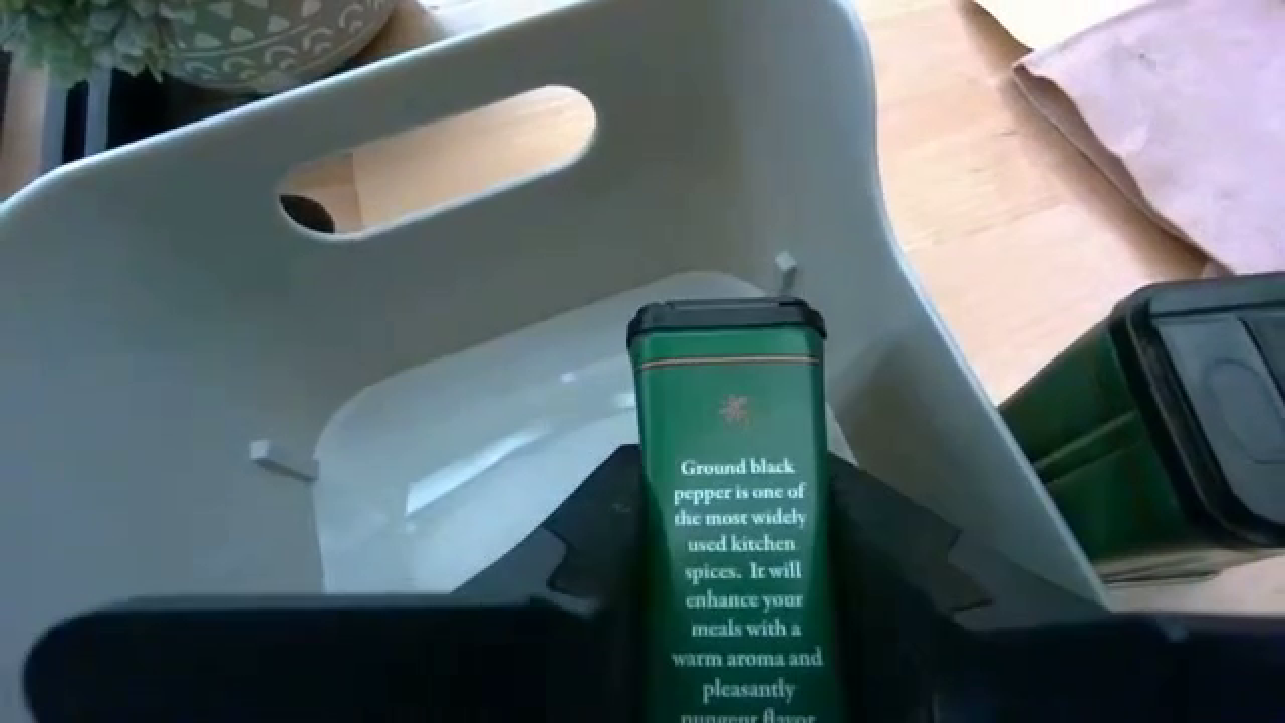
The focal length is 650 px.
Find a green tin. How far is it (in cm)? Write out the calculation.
Location: (731, 517)
Endpoints: (647, 516), (825, 508)
Size in the image = sqrt((825 - 647)^2 + (516 - 508)^2) = 178 px
Real size ≈ 2.3 cm
Depth = focal length * real size / size in the image = 650 * 2.3 / 178 = 8.4 cm
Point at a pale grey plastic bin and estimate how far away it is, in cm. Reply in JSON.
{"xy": [239, 302], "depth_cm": 13.4}
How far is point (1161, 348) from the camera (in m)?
0.08
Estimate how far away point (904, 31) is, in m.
0.21
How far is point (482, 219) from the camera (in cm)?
14.0
